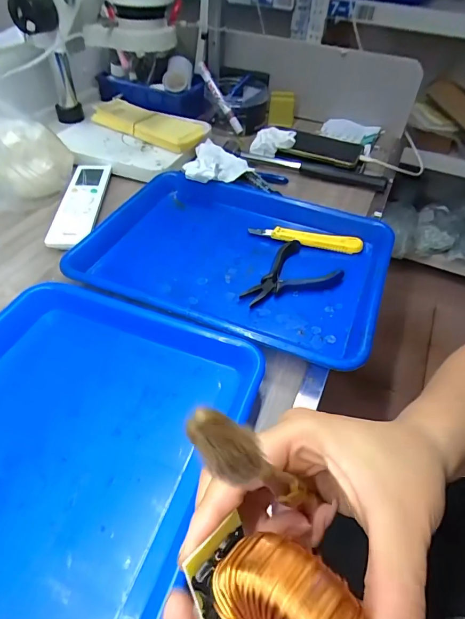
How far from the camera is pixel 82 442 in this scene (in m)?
0.308

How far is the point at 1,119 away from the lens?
0.487 metres

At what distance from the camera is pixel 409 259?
1497mm

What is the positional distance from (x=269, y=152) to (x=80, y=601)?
60.3 cm

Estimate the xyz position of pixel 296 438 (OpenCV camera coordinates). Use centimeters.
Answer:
(2.8, 5.7, 17.2)

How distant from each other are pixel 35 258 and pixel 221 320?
240 mm

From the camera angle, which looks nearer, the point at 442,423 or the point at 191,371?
the point at 442,423

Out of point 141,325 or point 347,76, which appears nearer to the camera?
point 141,325

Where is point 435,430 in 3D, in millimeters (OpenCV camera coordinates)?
(103, 62, 199)

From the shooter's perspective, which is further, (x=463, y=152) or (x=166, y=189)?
(x=463, y=152)

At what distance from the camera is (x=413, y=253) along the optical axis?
1476mm

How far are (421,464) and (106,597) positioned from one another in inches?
8.24

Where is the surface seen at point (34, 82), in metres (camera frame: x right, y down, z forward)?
(-0.311, -0.357, 0.615)

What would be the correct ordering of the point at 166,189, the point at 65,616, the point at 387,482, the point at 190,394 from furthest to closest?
the point at 166,189 → the point at 190,394 → the point at 65,616 → the point at 387,482

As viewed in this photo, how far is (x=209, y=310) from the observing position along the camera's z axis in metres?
0.414

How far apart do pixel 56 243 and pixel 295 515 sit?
40.4cm

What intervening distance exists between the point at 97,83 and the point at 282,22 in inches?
37.29

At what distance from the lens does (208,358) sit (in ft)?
1.201

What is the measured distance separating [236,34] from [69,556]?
0.835 meters

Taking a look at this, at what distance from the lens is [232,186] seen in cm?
53.5

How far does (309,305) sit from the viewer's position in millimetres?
426

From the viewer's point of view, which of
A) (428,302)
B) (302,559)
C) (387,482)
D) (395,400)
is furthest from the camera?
(428,302)

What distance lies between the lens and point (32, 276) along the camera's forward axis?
1.417 feet
